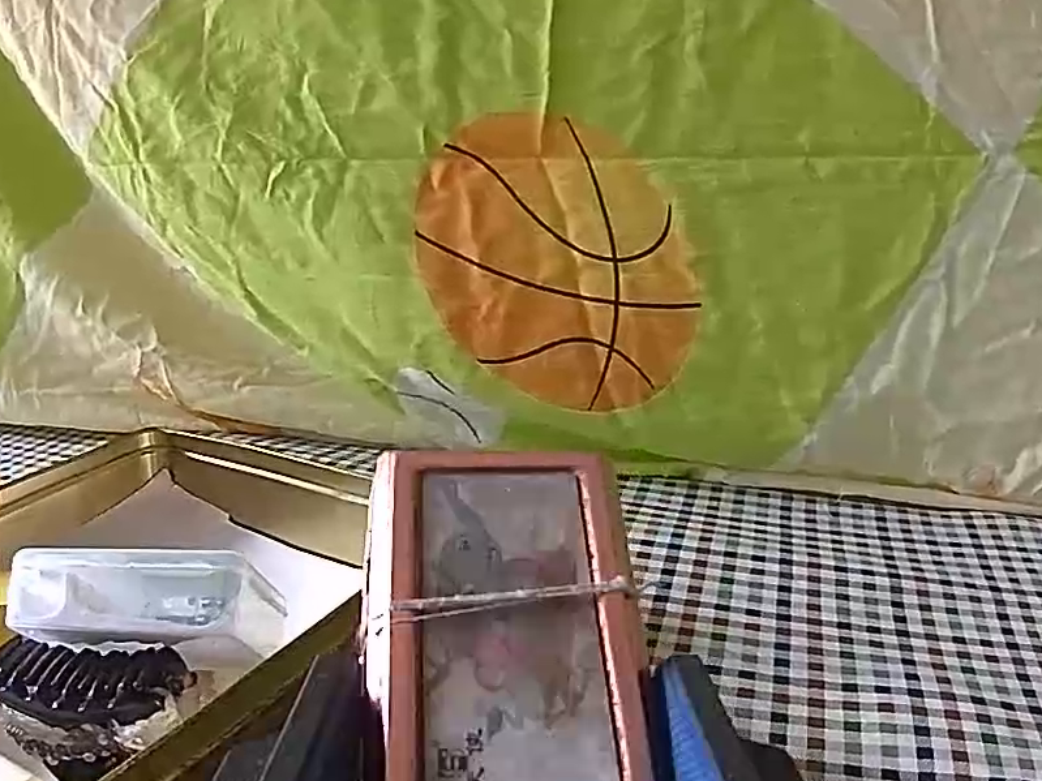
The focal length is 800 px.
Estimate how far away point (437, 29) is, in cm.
37.4
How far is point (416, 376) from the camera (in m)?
0.458
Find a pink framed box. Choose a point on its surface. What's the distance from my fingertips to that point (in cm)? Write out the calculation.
Where the fingertips would meet: pixel (510, 688), depth ~ 12.9 cm
Pink framed box: pixel (505, 649), depth ~ 11.3 cm
Ahead = object depth - fingertip depth = 11.3 - 12.9 = -1.6 cm
Right of the fingertips ~ -0.1 cm
Down from the fingertips ~ -1.0 cm
Straight-line distance = sqrt(ahead**2 + right**2 + down**2) = sqrt((-1.6)**2 + (-0.1)**2 + (-1.0)**2) = 1.9 cm
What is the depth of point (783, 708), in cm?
27.0
